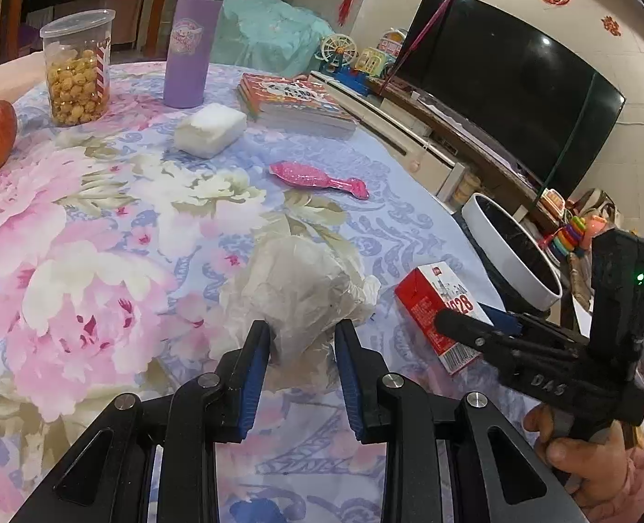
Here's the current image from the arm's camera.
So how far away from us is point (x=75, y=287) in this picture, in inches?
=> 5.1 in.
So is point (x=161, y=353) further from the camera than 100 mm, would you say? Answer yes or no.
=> Yes.
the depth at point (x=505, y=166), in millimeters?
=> 1089 mm.
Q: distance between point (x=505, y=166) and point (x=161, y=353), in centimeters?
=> 144.3 cm.
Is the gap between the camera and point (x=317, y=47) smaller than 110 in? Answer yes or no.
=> Yes.
